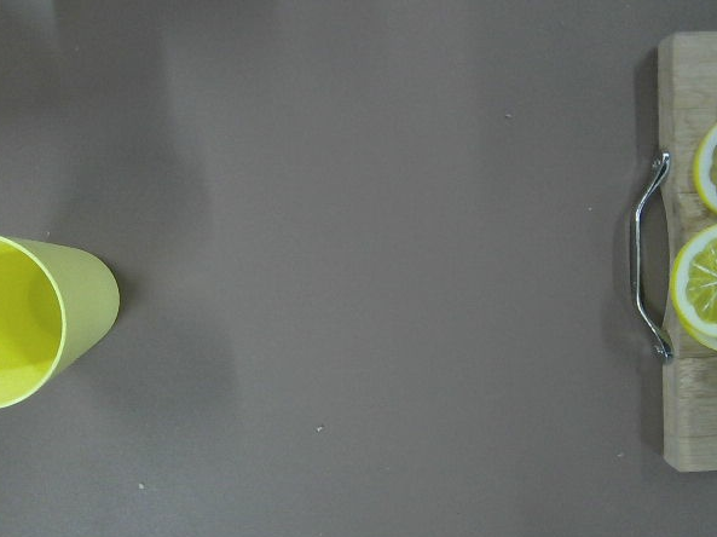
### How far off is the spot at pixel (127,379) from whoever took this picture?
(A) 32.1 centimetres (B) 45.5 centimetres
(A) 32.1 centimetres

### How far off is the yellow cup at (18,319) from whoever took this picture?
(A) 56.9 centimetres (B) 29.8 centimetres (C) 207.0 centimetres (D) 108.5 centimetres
(B) 29.8 centimetres

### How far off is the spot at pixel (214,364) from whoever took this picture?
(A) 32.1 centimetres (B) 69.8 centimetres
(A) 32.1 centimetres

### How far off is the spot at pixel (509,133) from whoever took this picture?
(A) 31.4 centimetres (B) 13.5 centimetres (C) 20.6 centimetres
(A) 31.4 centimetres

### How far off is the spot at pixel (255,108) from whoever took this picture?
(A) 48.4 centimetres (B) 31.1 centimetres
(B) 31.1 centimetres

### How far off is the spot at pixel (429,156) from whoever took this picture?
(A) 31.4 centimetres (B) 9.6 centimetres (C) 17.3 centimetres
(A) 31.4 centimetres

